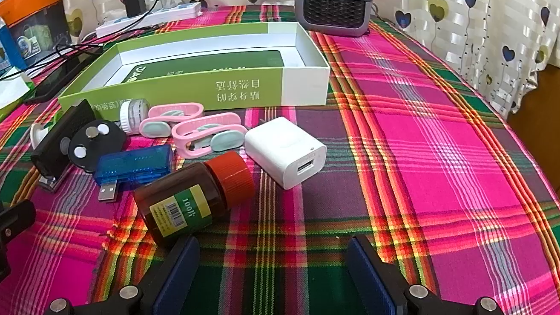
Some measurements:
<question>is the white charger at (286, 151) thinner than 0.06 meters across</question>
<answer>yes</answer>
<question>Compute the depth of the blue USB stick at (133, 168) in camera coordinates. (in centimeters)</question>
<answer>14.1</answer>
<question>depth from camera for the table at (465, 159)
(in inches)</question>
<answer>6.5</answer>
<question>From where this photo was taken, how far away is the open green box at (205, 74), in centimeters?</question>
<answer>17.8</answer>
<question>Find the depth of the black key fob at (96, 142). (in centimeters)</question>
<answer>15.8</answer>
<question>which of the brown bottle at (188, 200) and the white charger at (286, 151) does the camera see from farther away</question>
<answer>white charger</answer>
